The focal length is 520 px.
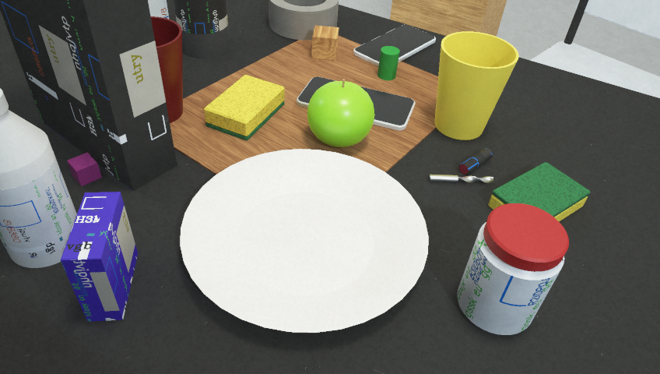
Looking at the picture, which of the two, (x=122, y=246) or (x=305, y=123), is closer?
(x=122, y=246)

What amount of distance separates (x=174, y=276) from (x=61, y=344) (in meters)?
0.11

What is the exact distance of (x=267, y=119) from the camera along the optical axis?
675mm

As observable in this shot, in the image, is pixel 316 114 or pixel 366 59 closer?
pixel 316 114

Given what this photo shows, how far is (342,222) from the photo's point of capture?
546mm

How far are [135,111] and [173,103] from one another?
12.8cm

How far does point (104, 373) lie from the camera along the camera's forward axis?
416mm

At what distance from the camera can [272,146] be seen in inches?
25.19

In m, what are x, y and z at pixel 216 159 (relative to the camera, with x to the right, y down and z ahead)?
(-0.134, -0.033, 0.616)

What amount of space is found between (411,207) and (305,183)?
0.398ft

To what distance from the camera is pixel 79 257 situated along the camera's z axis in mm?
396

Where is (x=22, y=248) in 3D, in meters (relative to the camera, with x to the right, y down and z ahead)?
(-0.276, 0.055, 0.469)

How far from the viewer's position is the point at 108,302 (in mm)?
434

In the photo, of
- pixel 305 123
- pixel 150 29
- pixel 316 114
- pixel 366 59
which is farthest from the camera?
pixel 366 59

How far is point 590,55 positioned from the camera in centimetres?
183.6

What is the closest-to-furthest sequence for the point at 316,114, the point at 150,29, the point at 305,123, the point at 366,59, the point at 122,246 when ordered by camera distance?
1. the point at 122,246
2. the point at 150,29
3. the point at 316,114
4. the point at 305,123
5. the point at 366,59

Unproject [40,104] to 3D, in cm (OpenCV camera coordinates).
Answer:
(-34.4, -9.9, 62.2)

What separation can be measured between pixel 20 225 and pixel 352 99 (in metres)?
0.35

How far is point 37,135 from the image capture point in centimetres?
43.6

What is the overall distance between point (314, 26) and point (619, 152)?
467mm

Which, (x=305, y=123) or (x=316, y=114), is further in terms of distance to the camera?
(x=305, y=123)

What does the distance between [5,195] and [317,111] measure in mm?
322

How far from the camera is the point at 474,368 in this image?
1.441ft
